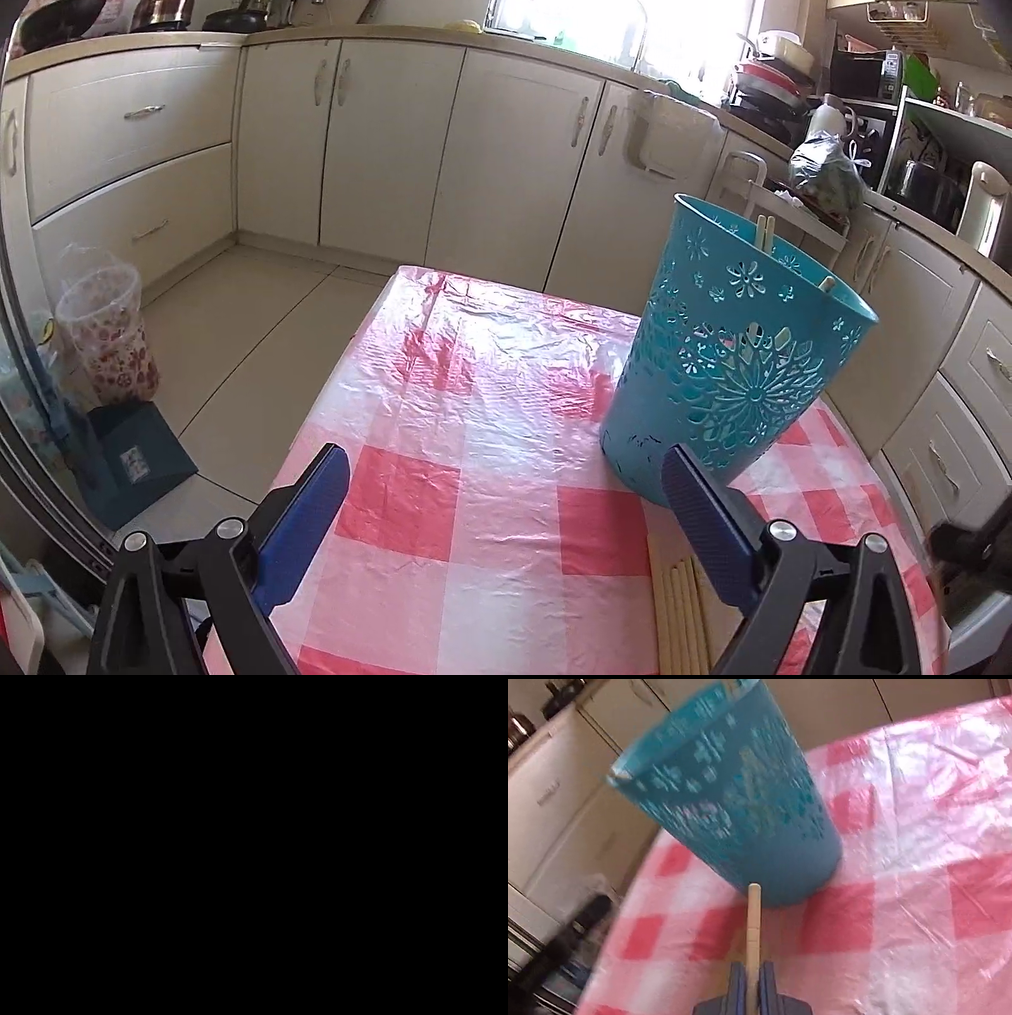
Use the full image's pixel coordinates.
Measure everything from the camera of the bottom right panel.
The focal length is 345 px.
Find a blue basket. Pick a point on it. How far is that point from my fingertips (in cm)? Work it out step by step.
Where the fingertips would meet: pixel (755, 984), depth: about 12.9 cm
Blue basket: pixel (736, 795), depth: about 19.5 cm
Forward = object depth - fingertip depth = 19.5 - 12.9 = 6.6 cm
Right of the fingertips: about -1.0 cm
Down from the fingertips: about -9.1 cm
Straight-line distance = sqrt(forward^2 + right^2 + down^2) = sqrt(6.6^2 + (-1.0)^2 + (-9.1)^2) = 11.3 cm
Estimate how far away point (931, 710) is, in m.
0.874
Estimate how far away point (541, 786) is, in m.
1.109
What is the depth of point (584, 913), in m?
0.219
